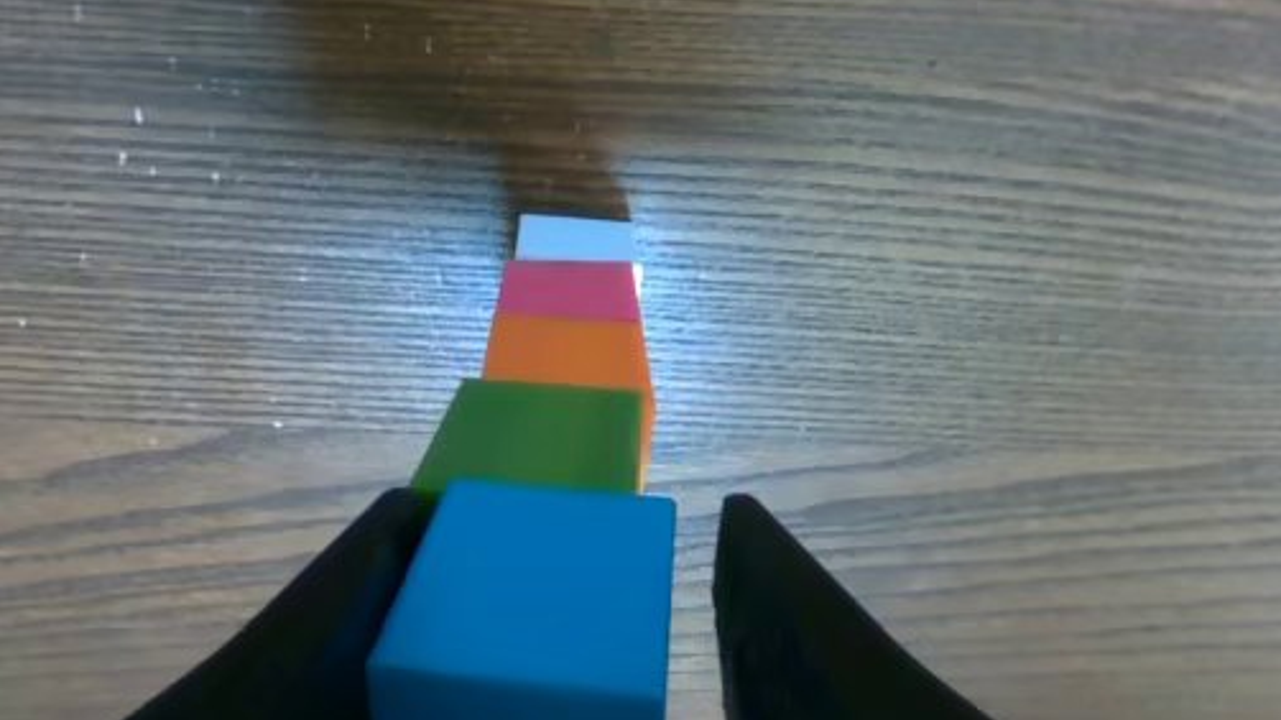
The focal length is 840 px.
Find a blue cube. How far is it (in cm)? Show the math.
Location: (526, 631)
Opposite edges: (394, 603), (670, 617)
Size in the image = sqrt((670 - 394)**2 + (617 - 603)**2) = 276 px
True size ~ 2.5 cm
Distance = focal length * true size / size in the image = 840 * 2.5 / 276 = 7.6 cm
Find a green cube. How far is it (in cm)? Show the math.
Location: (532, 435)
Opposite edges: (437, 436), (639, 436)
Size in the image = 639 - 437 = 202 px
True size ~ 2.5 cm
Distance = focal length * true size / size in the image = 840 * 2.5 / 202 = 10.4 cm
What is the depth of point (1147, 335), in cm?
20.5
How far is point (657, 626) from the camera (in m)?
0.073
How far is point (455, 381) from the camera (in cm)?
20.7
